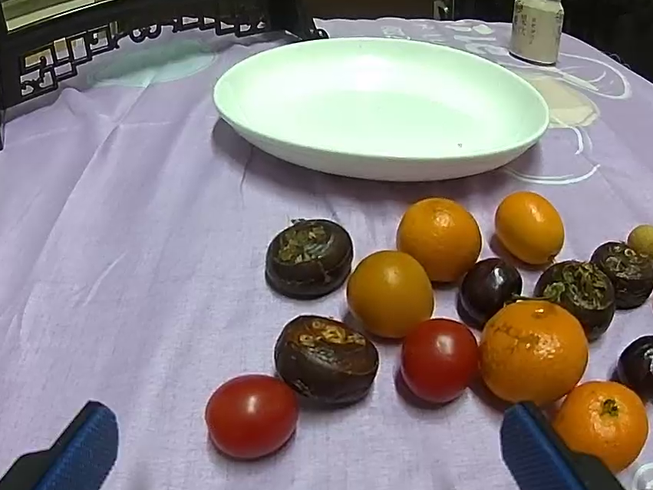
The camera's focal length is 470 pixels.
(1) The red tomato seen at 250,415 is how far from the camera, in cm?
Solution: 15cm.
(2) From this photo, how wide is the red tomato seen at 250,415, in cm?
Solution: 3cm.
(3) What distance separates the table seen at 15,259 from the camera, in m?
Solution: 0.25m.
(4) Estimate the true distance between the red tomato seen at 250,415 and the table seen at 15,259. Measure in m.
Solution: 0.20m.
